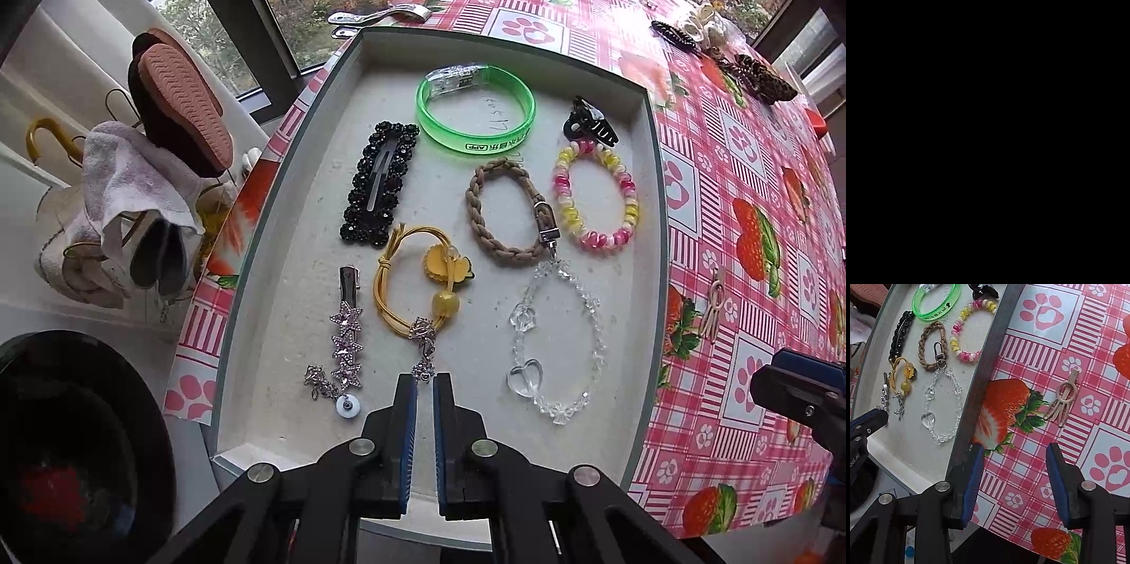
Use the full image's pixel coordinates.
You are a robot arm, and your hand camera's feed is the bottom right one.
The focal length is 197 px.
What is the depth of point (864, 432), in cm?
15.4
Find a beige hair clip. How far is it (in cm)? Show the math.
Position in the image: (1062, 399)
Edges: (1053, 422), (1077, 370)
Size in the image = √((1077 − 1053)² + (422 − 370)²) = 57 px
Actual size ≈ 5.4 cm
Depth = focal length × actual size ÷ size in the image = 197 × 5.4 ÷ 57 = 18.7 cm
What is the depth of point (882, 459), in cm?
22.7
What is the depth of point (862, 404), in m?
0.253
